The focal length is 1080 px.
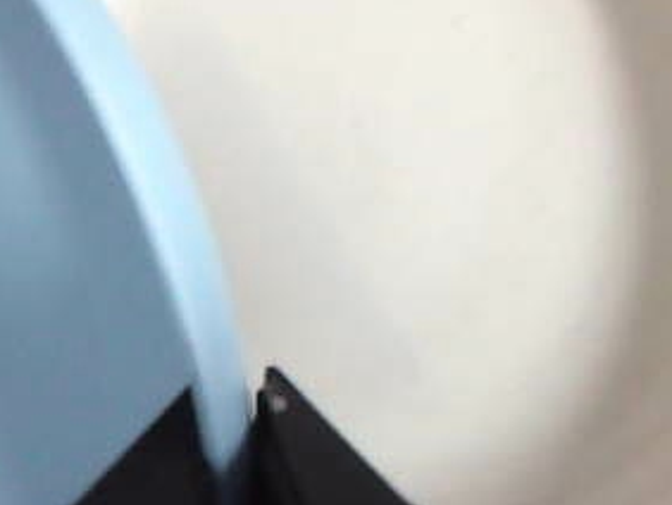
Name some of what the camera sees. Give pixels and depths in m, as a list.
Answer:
- cream plate [482, 89]: 0.230 m

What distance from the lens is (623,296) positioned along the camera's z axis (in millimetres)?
223

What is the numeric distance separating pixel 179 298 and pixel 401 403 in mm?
154

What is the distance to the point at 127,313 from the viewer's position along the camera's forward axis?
144 millimetres

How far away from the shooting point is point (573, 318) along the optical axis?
0.231 m

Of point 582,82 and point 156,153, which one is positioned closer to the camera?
point 156,153

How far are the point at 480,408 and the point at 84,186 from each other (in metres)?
0.130

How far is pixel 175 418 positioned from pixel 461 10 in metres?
0.138

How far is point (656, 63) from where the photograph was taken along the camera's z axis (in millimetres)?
205

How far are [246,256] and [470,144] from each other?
0.067 m

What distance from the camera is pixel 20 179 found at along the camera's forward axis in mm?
151

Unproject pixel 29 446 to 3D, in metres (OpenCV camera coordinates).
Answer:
(-0.047, 0.030, 0.164)

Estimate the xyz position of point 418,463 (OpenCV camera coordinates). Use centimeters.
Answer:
(1.9, 4.9, 25.7)

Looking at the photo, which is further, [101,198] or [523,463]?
[523,463]

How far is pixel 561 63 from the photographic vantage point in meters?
0.220

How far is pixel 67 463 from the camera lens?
0.159m

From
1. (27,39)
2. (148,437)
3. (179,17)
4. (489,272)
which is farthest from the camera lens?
(179,17)

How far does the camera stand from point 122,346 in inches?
5.74
